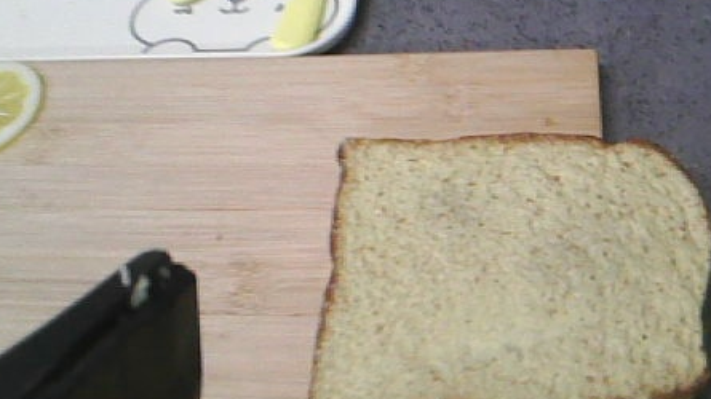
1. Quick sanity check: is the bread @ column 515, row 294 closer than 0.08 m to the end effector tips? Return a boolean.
false
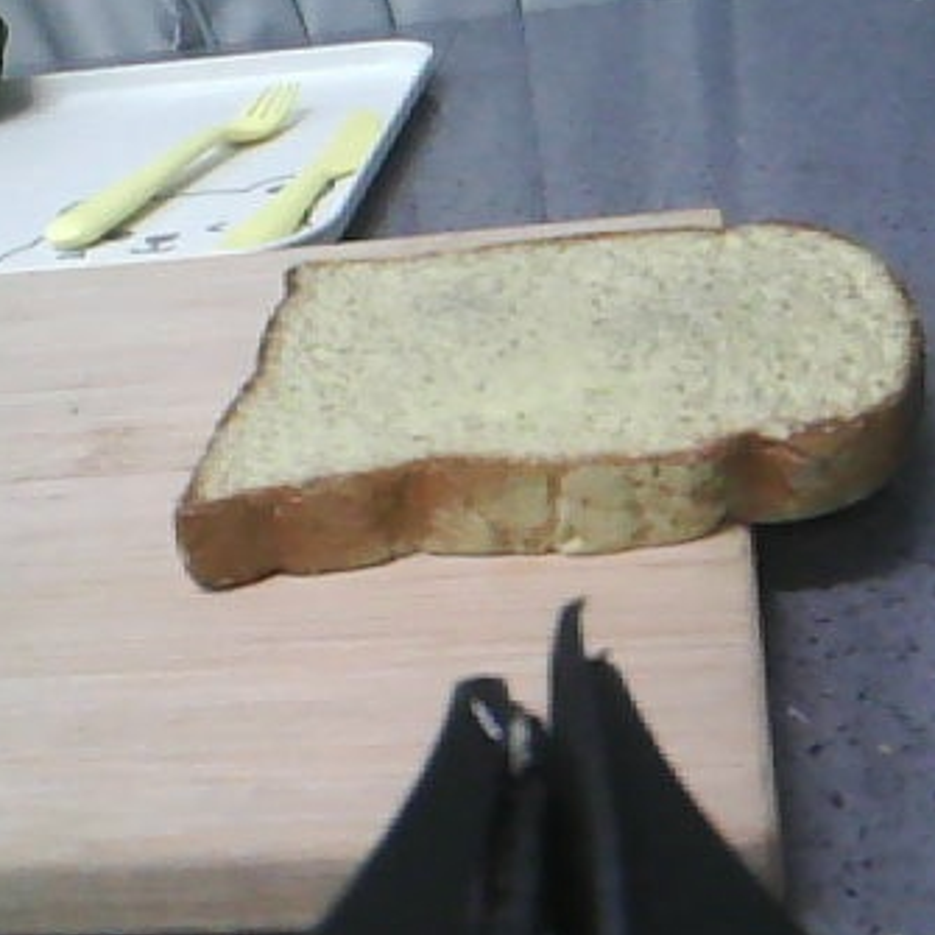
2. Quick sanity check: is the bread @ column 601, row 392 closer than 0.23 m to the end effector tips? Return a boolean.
true
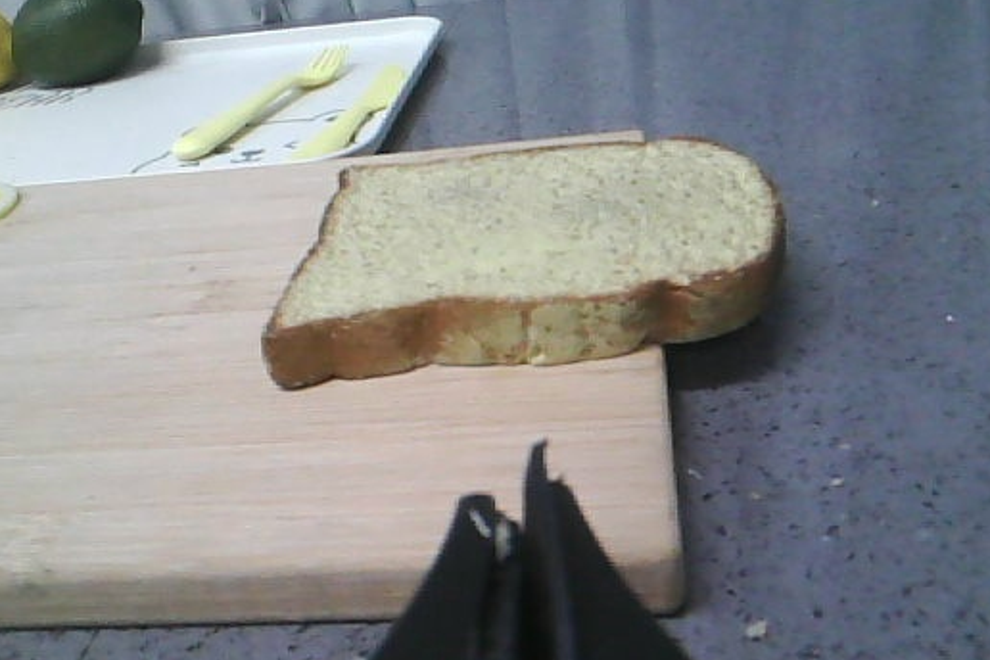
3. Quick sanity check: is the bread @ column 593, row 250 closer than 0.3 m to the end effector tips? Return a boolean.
true
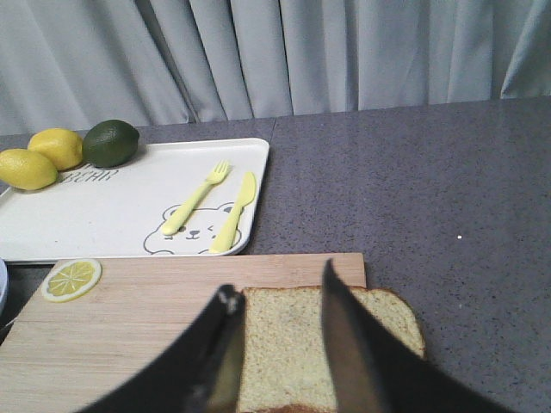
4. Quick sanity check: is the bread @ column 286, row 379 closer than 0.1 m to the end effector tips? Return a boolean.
false
